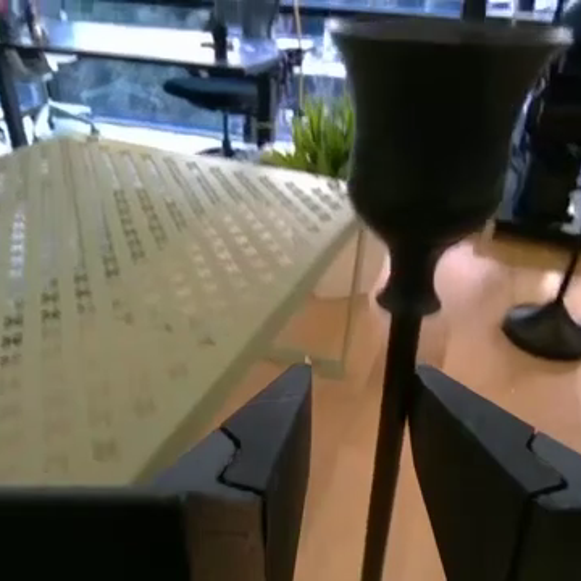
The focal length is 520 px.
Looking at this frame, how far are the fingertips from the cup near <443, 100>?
60 millimeters.
